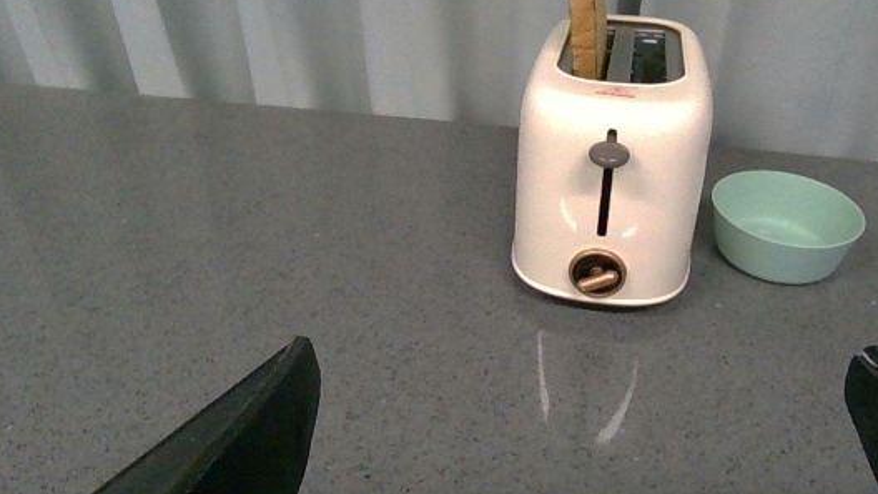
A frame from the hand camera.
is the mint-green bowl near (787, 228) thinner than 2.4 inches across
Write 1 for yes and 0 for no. 0
